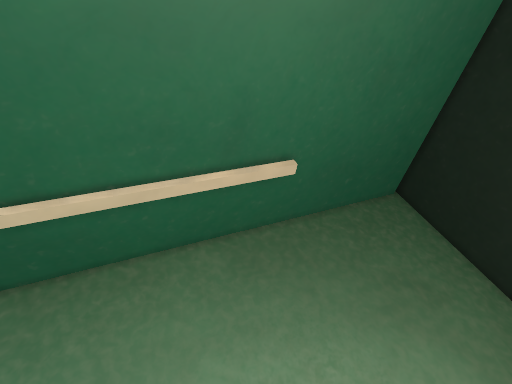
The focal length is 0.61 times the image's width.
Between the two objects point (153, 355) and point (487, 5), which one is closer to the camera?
point (153, 355)

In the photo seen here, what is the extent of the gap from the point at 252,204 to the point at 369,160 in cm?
74.8

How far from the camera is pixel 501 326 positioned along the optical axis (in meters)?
1.57

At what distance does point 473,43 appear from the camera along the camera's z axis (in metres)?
1.57

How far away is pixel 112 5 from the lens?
0.88 metres

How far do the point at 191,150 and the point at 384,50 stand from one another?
0.93m

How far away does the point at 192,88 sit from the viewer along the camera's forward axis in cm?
112.9

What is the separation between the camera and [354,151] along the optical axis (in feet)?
5.75

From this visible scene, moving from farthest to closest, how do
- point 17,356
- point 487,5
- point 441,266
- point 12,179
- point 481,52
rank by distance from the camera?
point 441,266
point 481,52
point 487,5
point 17,356
point 12,179

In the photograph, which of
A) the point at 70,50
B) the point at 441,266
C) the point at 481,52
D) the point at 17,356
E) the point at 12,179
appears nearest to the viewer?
the point at 70,50

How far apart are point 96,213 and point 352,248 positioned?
1331mm

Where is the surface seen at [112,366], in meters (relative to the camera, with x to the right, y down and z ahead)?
(-0.548, 0.666, 1.219)

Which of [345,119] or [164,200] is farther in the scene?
[345,119]

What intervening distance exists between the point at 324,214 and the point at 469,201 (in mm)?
807

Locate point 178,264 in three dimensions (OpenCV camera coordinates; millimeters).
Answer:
(-387, 362, 1592)

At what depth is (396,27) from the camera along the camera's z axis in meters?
1.32

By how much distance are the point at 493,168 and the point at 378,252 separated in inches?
28.70

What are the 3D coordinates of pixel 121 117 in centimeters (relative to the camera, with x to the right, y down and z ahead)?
(-46.1, -25.5, 109.3)

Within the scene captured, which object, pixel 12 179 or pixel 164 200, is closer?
pixel 12 179

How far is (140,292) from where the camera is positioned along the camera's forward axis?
1456 millimetres

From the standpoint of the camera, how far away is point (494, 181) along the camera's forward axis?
1.67 metres

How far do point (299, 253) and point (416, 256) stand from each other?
0.70m

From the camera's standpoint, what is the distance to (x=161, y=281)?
151.1 cm
